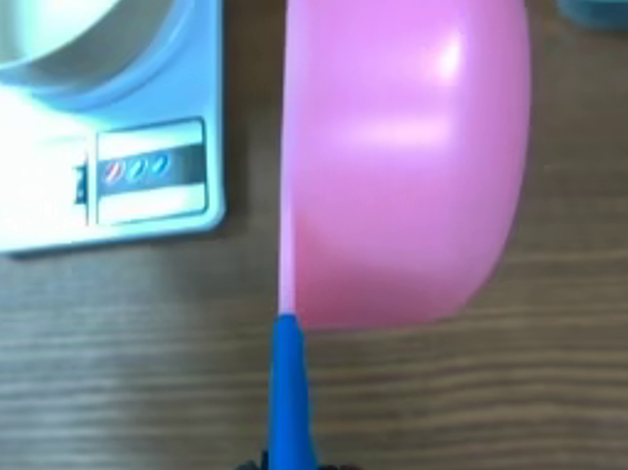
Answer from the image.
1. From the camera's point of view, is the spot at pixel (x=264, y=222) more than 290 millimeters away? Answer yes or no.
Yes.
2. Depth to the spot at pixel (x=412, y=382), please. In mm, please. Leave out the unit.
397
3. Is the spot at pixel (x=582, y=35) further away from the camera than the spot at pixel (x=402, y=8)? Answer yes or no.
Yes.
